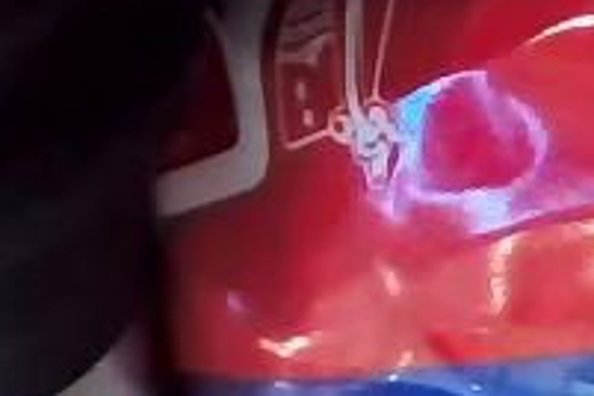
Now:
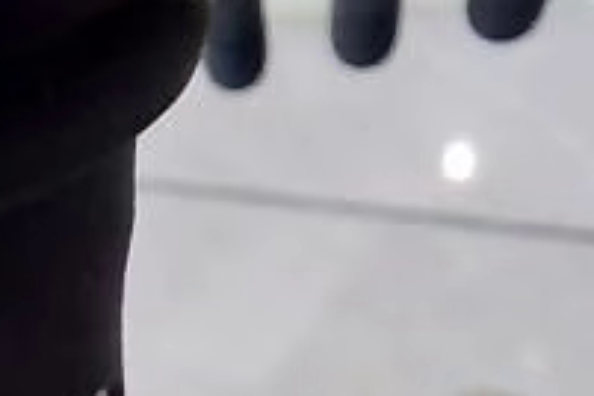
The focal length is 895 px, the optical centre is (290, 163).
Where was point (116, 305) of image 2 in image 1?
on the gripper
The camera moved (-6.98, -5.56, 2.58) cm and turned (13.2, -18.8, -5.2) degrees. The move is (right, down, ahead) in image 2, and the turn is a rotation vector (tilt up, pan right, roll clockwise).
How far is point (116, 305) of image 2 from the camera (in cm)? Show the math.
In image 1: it moves with the camera, so can't triangulate
Depth by eye ≈ 9.4 cm
